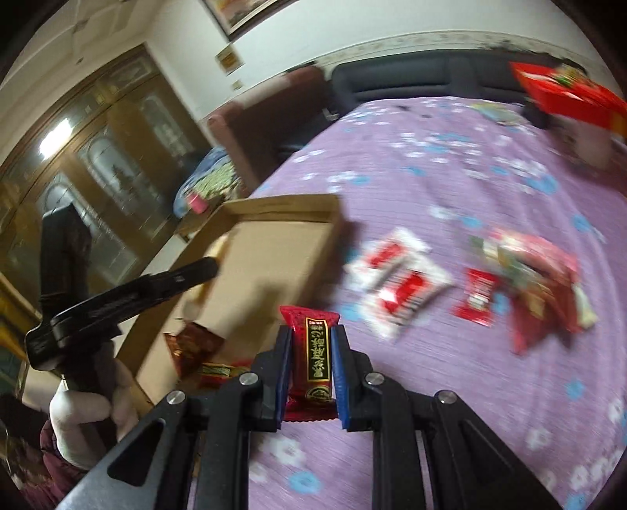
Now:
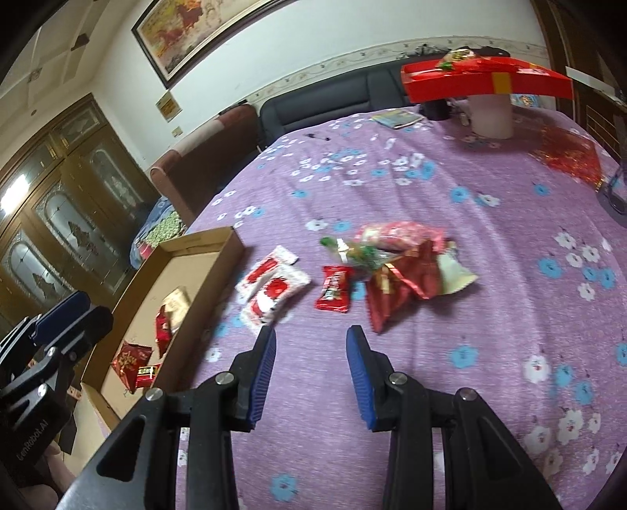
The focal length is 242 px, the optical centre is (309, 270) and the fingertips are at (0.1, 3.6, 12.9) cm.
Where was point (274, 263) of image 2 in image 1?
[400, 249]
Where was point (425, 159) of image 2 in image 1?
[546, 171]
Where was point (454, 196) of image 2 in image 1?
[575, 222]
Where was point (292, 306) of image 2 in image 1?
[428, 308]
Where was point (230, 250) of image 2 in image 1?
[338, 221]
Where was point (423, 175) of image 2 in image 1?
[546, 189]
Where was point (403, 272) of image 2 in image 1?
[557, 299]
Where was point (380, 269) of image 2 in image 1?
[530, 288]
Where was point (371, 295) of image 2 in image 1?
[515, 312]
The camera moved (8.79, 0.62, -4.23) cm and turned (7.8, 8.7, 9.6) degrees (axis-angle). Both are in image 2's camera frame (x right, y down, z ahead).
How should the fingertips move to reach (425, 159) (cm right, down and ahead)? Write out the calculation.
Same point in image 1: (546, 171)
Lens distortion: too large to triangulate
Estimated depth ~ 26.3 cm
Right of the camera ~ 15.0 cm
Down from the camera ~ -14.4 cm
Offset = (right, down, depth) - fingertips = (15.0, -14.4, 26.3) - (0.1, 3.6, 12.9) = (14.9, -18.0, 13.4) cm
Between the fingers? no
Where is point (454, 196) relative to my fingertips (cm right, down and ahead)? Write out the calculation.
Same point in image 1: (575, 222)
Lens distortion: too large to triangulate
Estimated depth ~ 21.3 cm
Right of the camera ~ 15.3 cm
Down from the camera ~ -7.8 cm
Offset = (right, down, depth) - fingertips = (15.3, -7.8, 21.3) - (0.1, 3.6, 12.9) = (15.2, -11.4, 8.4) cm
Between the fingers? no
